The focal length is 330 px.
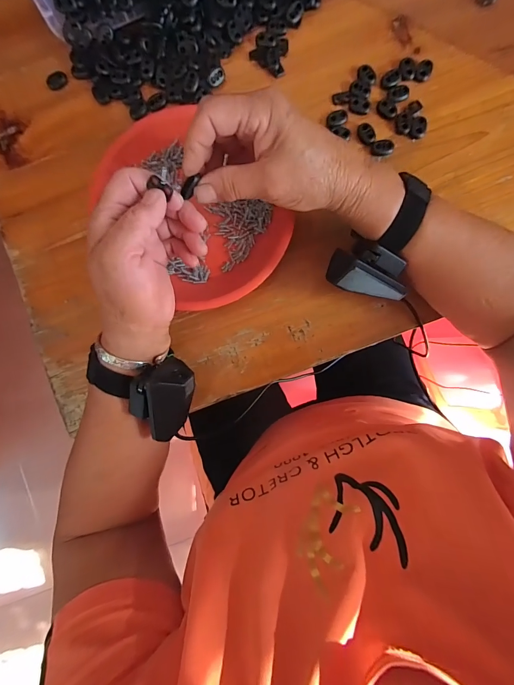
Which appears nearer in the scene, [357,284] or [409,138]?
[357,284]

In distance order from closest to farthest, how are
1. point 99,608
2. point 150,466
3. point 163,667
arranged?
1. point 163,667
2. point 99,608
3. point 150,466

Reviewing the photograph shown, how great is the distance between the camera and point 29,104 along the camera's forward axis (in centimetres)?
35.6

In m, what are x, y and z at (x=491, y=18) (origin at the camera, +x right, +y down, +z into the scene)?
(0.237, -0.327, 0.334)

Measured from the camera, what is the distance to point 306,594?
0.669 ft

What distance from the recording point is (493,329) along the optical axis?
0.276m

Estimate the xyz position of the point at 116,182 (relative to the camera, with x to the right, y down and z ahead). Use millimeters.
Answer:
(-97, -110, 227)

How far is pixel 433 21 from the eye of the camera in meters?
0.338

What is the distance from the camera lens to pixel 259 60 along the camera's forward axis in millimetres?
346

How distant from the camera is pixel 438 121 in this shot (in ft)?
1.105

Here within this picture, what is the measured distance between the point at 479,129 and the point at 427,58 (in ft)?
0.292

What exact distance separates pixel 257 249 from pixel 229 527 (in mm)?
251

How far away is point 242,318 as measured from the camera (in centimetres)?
34.1

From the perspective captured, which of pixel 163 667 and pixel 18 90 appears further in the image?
pixel 18 90

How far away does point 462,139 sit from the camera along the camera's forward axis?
336 mm

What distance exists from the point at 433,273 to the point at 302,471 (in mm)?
196

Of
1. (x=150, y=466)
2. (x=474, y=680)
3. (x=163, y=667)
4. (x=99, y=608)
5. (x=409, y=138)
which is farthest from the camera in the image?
(x=409, y=138)

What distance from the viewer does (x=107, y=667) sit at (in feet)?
0.646

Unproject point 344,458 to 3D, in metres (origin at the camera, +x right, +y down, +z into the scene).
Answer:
(0.072, 0.096, 0.273)

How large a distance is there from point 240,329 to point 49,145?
0.945 feet

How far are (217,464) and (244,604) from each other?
0.774ft

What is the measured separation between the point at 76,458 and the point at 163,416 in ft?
0.329
